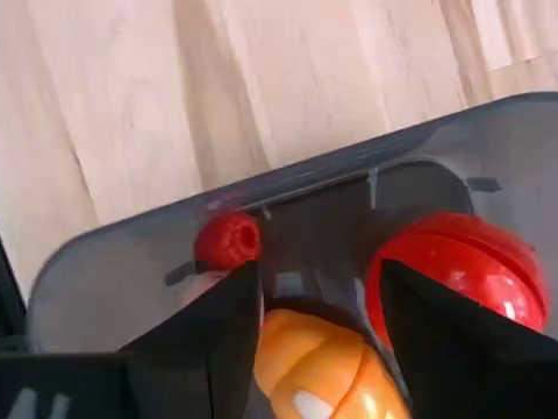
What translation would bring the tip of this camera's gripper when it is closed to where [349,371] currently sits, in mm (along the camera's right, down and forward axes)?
(11, 39, 23)

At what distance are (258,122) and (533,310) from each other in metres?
0.118

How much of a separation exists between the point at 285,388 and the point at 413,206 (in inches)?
3.42

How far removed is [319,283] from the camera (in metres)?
0.163

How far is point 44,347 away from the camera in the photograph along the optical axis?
0.090m

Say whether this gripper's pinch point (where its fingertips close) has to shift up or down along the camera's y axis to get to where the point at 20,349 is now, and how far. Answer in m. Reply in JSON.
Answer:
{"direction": "down", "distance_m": 0.049}

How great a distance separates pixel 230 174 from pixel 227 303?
9.3 cm

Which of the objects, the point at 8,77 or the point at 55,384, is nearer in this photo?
the point at 55,384

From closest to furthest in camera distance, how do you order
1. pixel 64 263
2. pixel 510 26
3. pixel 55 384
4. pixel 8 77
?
pixel 55 384
pixel 64 263
pixel 510 26
pixel 8 77

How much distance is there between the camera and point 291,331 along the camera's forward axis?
0.142 metres

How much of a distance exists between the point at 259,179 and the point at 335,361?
82 millimetres

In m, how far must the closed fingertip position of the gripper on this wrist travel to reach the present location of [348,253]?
0.054

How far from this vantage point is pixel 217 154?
0.164m

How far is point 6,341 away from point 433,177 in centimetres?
21.0

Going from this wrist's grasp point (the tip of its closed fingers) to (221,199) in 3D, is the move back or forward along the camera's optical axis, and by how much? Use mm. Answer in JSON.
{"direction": "back", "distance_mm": 24}

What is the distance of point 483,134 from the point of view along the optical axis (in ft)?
0.265

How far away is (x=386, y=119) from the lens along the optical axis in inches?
6.02

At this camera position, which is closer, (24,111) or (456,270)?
(456,270)

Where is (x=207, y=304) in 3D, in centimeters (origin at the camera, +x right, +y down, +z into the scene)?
(-1.4, 1.9, 7.7)

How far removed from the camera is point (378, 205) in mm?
157

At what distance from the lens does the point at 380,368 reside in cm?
13.8

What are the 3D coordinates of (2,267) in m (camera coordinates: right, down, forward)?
(-0.132, 0.027, 0.182)

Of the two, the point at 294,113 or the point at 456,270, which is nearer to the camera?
the point at 456,270

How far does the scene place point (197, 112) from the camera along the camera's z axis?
163 millimetres

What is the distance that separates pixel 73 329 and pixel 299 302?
0.303 ft

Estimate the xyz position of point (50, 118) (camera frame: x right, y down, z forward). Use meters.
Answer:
(-0.103, -0.041, 0.172)

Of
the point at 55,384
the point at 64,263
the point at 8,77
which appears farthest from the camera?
the point at 8,77
